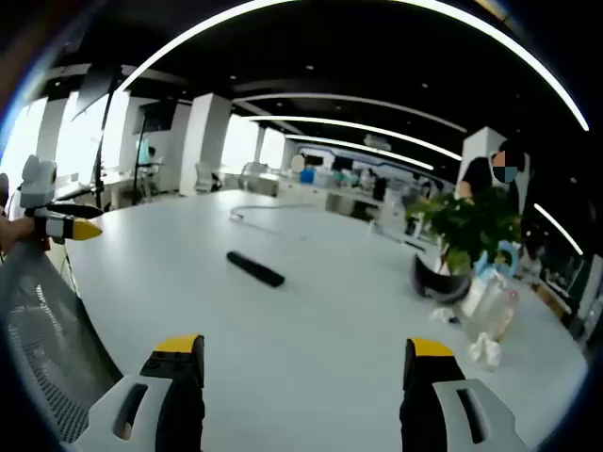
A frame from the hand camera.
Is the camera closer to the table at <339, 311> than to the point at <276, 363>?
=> Nope.
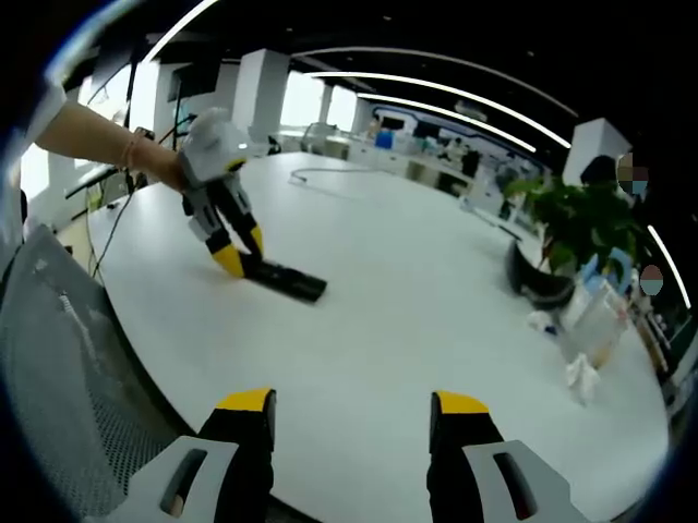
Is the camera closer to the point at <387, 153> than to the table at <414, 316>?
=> Nope.
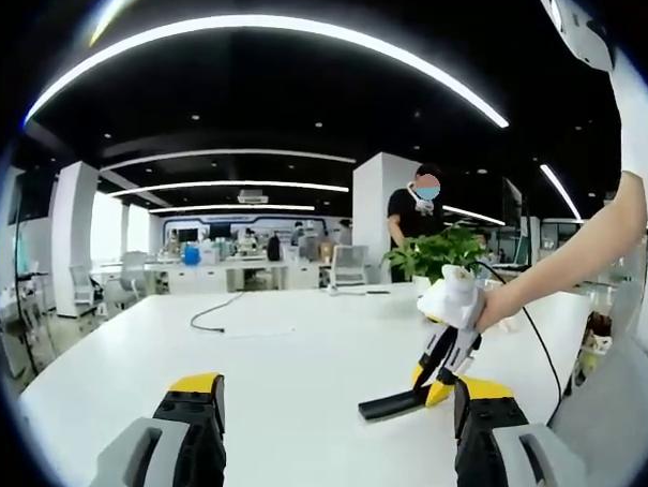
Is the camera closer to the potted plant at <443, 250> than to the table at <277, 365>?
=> Nope.
